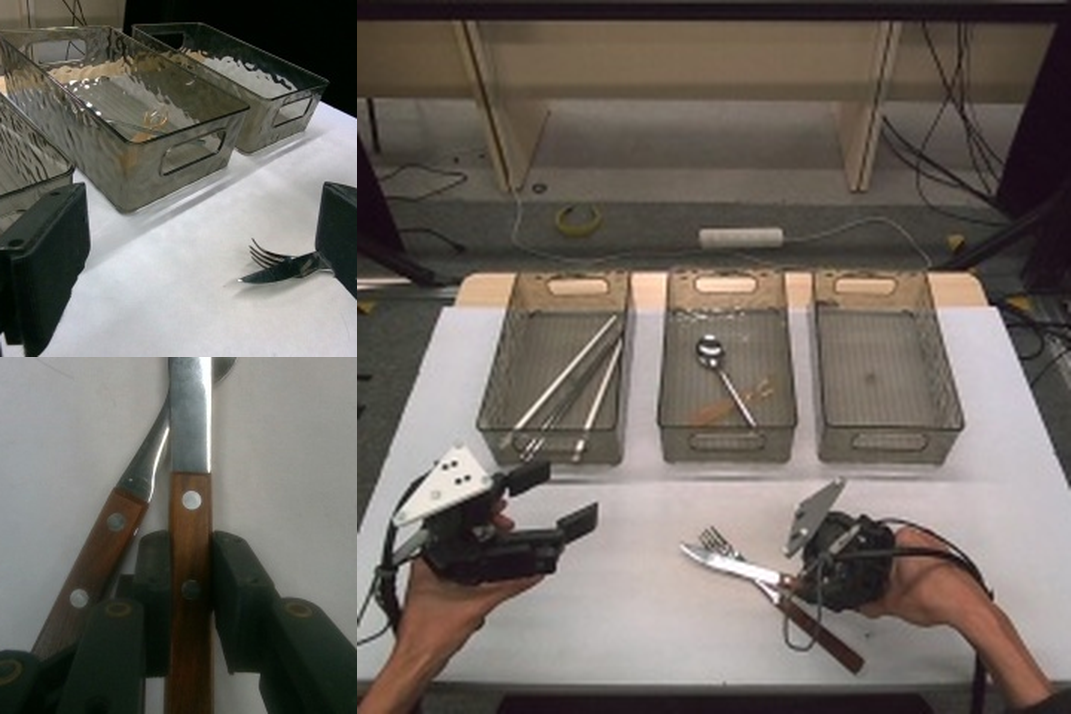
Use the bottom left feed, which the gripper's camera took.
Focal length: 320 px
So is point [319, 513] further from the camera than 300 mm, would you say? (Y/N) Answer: N
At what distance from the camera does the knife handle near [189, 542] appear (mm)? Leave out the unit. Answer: 86
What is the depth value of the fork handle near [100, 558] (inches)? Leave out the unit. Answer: 3.5
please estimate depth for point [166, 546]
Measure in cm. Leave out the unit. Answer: 8.6
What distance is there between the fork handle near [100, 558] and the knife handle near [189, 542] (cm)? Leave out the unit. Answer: 2.5
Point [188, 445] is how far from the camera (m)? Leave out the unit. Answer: 0.090
